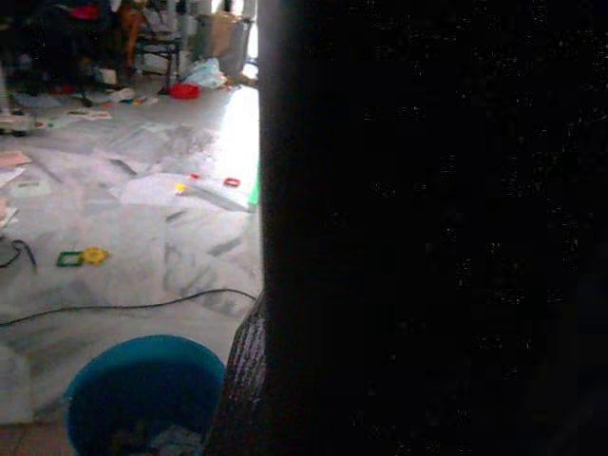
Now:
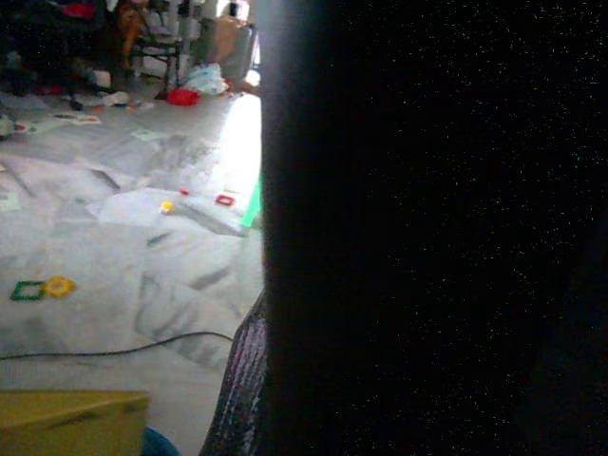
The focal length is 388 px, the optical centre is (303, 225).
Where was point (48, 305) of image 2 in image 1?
[88, 270]
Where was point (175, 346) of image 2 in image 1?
[200, 300]
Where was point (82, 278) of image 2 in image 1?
[113, 248]
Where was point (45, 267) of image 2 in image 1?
[80, 240]
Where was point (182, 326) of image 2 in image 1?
[204, 284]
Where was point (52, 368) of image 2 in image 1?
[99, 317]
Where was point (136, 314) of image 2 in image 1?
[163, 276]
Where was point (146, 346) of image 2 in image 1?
[175, 300]
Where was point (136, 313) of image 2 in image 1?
[163, 275]
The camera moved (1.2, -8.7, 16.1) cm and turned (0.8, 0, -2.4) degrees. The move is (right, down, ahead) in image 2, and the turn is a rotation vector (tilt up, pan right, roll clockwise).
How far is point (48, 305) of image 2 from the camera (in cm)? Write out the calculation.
Match in image 1: (88, 270)
Lens distortion: small
Without the rotation = (88, 270) rotated by (-0.8, 0, 2.4) degrees = (86, 266)
Shift in y = 266 − 305 = -39 px
Pixels from centre = 266 − 225 = 41 px
Depth = (focal length × move down − pixels from centre × move ahead) / shift = (388 × (-8.7) − 41 × 16.1) / (-39) = (-3375.6 − 660.1) / (-39) = -4035.7 / (-39) = 103.5 cm
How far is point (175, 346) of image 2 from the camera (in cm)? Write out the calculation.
Match in image 1: (200, 300)
Lens distortion: small
Without the rotation = (200, 300) rotated by (-0.8, 0, 2.4) degrees = (197, 301)
Shift in y = 301 − 346 = -45 px
Pixels from centre = 301 − 225 = 76 px
Depth = (focal length × move down − pixels from centre × move ahead) / shift = (388 × (-8.7) − 76 × 16.1) / (-45) = (-3375.6 − 1223.6) / (-45) = -4599.2 / (-45) = 102.2 cm
